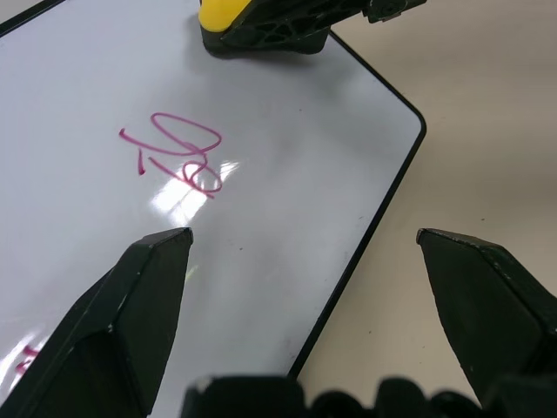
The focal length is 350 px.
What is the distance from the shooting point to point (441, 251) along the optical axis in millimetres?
92

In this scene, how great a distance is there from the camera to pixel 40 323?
5.17 inches

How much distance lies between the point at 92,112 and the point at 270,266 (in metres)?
0.110

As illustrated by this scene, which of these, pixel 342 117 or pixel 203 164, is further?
pixel 342 117

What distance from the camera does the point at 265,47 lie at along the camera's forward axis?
0.182 metres

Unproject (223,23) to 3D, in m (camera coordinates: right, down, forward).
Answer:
(-0.026, -0.090, 0.164)

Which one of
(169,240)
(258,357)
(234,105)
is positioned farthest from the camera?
(234,105)

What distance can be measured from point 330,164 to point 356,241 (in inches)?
1.84

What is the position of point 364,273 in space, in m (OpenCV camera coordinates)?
(0.047, 0.034, 0.187)

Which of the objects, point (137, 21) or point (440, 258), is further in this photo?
point (137, 21)

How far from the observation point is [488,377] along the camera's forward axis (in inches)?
2.80

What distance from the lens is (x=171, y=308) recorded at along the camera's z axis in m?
0.086

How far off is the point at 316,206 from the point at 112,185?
0.333 ft

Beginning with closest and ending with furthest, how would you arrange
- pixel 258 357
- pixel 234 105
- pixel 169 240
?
pixel 169 240, pixel 258 357, pixel 234 105

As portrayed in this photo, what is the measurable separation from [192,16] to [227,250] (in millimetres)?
130

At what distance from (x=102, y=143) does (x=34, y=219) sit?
0.043 m

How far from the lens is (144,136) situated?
0.162 m

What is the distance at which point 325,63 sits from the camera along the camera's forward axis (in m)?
0.217

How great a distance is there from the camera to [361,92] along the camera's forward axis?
223mm

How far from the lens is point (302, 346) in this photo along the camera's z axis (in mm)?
165

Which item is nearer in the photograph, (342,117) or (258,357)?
(258,357)

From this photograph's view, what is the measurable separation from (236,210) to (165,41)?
9.7cm

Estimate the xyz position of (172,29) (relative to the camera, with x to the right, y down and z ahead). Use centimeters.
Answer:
(-5.6, -9.7, 18.2)
